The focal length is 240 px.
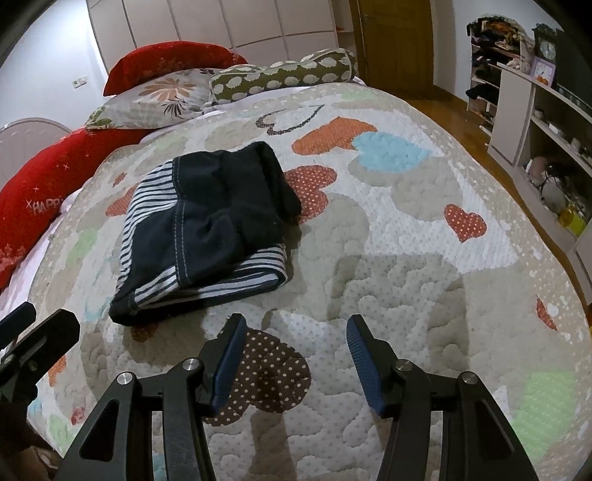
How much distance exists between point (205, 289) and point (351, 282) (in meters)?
0.097

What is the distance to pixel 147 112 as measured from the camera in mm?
511

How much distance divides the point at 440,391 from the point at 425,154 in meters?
0.258

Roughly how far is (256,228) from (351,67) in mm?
606

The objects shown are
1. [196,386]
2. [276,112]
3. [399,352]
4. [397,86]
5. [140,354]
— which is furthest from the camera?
[397,86]

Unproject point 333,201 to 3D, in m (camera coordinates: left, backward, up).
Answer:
(-0.033, -0.204, 0.035)

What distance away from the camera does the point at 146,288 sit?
0.131 metres

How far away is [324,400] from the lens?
0.105 metres

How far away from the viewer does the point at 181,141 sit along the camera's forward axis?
1.352 ft

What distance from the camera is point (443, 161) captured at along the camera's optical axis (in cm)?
22.6

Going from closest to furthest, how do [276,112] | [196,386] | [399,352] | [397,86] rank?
[196,386]
[399,352]
[276,112]
[397,86]

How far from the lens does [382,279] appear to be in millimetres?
149

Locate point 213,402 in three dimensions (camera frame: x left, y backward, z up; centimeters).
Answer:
(2.6, -5.8, -5.0)

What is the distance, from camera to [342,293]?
148mm

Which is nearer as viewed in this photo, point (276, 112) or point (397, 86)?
point (276, 112)

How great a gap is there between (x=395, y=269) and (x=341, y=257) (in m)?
0.040

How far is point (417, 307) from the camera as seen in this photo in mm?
130

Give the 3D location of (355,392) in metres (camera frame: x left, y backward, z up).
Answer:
(-0.033, -0.104, -0.081)

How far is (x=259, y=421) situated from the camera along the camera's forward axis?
10.0 cm

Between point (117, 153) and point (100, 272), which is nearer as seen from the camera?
point (100, 272)

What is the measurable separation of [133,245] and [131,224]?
2.7cm

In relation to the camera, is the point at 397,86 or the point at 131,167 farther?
the point at 397,86

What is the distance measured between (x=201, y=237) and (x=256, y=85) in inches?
22.49
